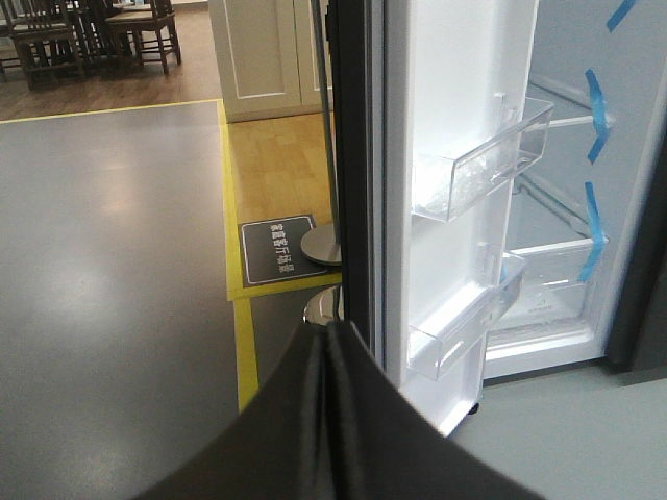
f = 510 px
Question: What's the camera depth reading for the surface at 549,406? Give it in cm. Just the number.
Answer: 121

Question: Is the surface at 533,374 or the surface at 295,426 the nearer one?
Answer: surface at 295,426

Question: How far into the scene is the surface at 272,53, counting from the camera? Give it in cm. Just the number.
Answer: 313

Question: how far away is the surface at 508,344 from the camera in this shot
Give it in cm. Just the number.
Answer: 127

